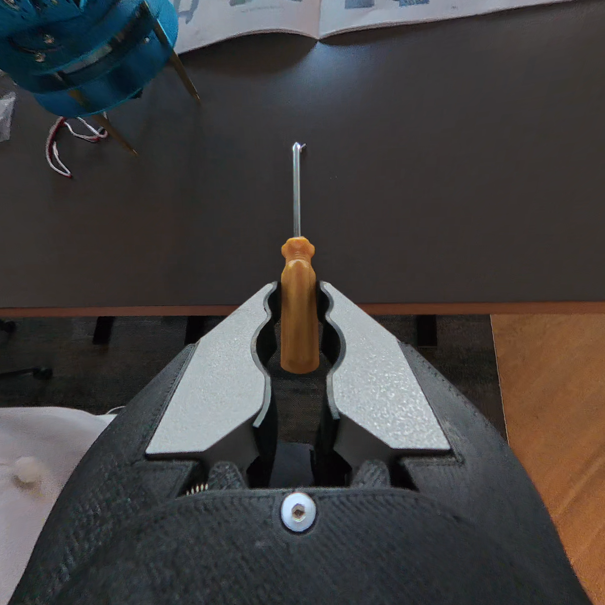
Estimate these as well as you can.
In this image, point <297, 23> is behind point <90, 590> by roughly 207 millimetres.
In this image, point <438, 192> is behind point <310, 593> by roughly 151 millimetres.
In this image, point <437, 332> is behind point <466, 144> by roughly 993 millimetres.
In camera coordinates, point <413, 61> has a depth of 224 millimetres.
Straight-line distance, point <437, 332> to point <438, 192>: 1120 millimetres.
